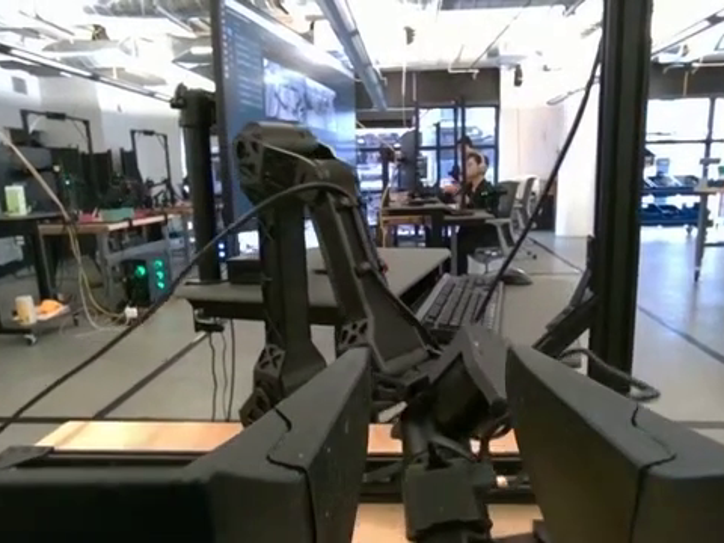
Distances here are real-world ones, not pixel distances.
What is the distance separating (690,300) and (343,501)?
4930 millimetres

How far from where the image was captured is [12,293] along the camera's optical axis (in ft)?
13.237

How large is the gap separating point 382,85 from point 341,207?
5058mm

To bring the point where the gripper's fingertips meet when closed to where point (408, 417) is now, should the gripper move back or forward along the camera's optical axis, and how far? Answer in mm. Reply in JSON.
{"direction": "forward", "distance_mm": 298}

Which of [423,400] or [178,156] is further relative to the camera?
[178,156]

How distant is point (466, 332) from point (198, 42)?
18.307 ft

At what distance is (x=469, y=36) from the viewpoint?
16.317ft

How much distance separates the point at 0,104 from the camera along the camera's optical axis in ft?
15.687

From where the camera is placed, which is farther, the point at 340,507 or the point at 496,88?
the point at 496,88

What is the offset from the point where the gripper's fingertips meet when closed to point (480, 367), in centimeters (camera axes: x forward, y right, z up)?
(23.8, 6.9, -4.9)

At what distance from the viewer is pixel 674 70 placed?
4996mm

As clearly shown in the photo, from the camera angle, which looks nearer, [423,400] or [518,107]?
[423,400]

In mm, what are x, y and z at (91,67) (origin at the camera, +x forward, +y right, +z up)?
(5042, -2716, 2055)

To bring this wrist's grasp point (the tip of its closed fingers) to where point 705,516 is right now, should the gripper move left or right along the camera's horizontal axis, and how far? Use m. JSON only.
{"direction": "right", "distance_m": 0.018}

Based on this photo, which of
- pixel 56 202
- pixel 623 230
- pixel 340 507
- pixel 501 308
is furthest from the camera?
pixel 56 202

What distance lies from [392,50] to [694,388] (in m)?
4.251

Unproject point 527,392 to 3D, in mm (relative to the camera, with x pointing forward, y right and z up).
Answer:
(90, 31, -23)

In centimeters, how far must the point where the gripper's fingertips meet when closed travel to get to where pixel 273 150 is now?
39.6

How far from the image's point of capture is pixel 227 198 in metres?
0.888

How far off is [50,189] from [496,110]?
4316 millimetres

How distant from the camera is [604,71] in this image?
1.468 ft

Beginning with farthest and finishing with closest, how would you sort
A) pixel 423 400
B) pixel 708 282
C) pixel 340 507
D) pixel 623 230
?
pixel 708 282, pixel 623 230, pixel 423 400, pixel 340 507

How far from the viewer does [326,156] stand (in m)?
0.508

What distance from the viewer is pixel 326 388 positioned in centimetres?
8.4

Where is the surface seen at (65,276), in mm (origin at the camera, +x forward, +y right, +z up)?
(4340, -2559, -47)

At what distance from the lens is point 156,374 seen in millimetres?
3119

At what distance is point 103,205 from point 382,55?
319.4 centimetres
